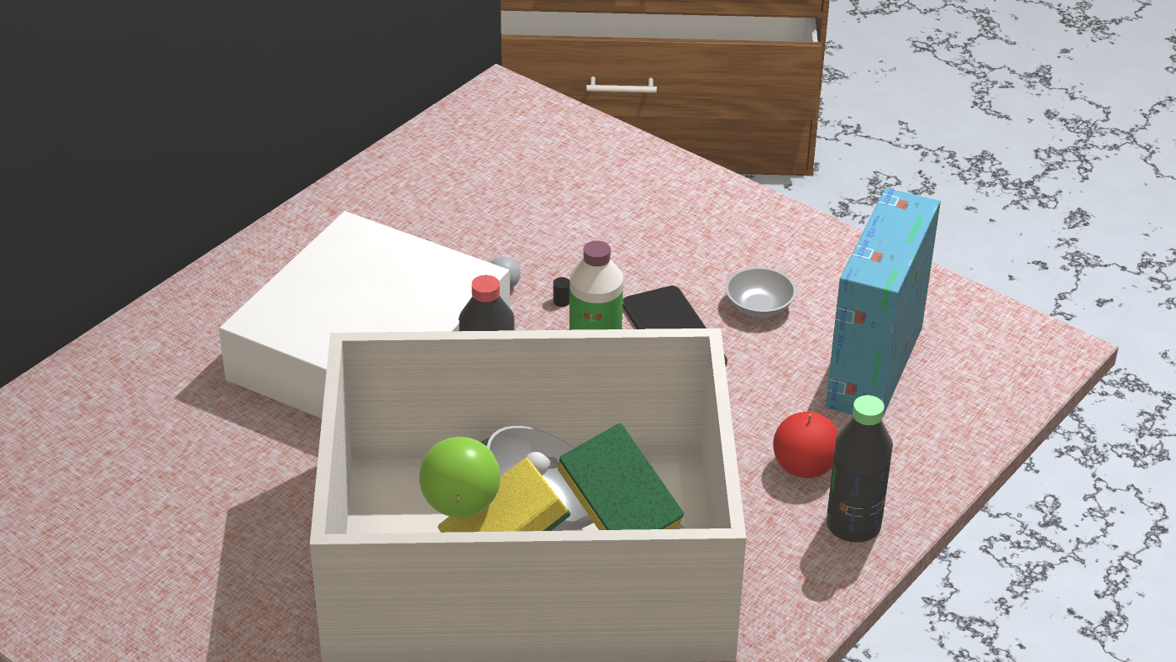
The depth at pixel (832,203) is 3.8 m.
Between the bottle near (860,473) and the bowl near (760,291), the distance is 0.4 m.
The sponge near (618,484) and the box near (882,300) are 0.4 m apart.
